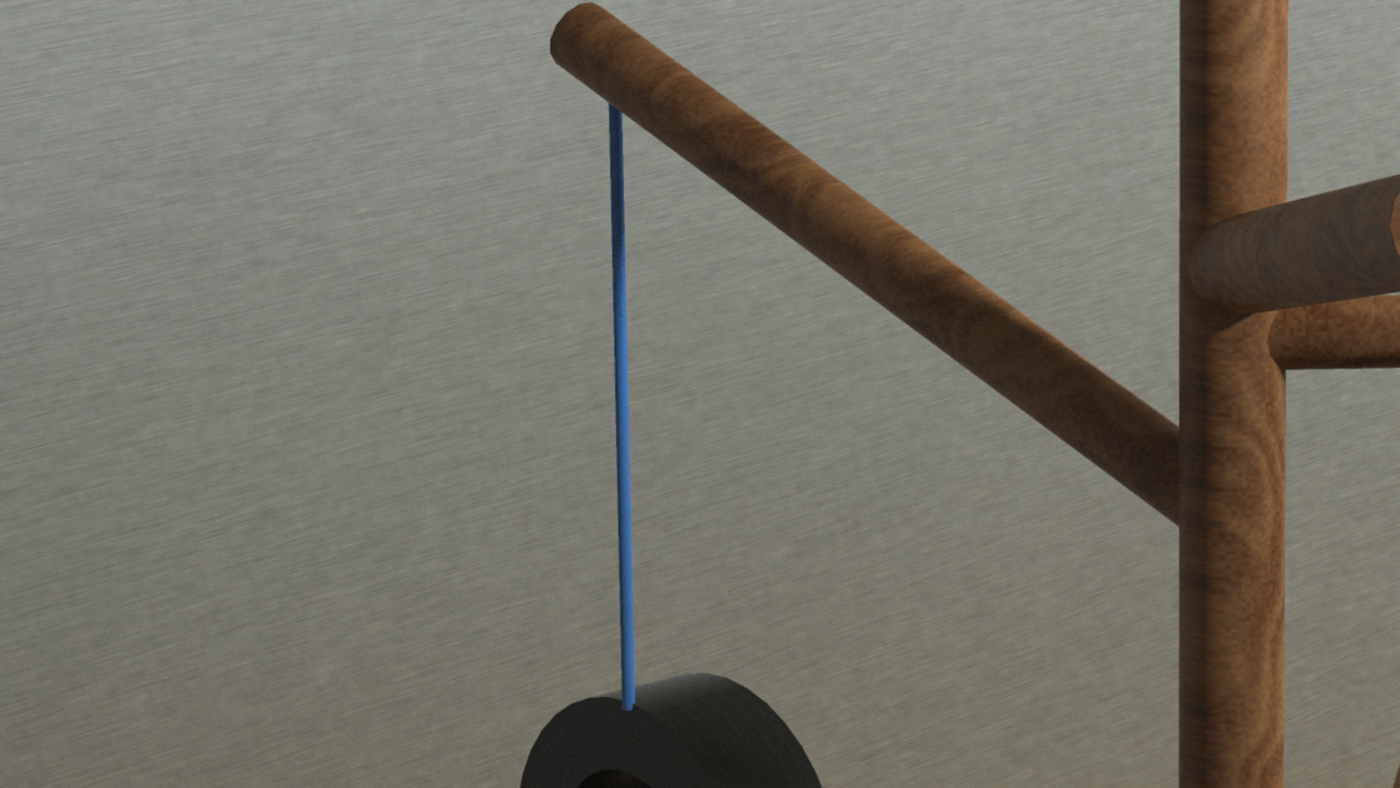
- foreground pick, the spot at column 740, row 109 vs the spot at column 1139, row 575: spot at column 740, row 109
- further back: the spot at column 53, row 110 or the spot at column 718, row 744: spot at column 53, row 110
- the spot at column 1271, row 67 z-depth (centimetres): 69
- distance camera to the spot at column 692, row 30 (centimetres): 125
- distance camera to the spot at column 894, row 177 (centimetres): 131
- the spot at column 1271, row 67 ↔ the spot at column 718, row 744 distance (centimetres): 16
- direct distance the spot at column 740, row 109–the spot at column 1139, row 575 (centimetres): 66
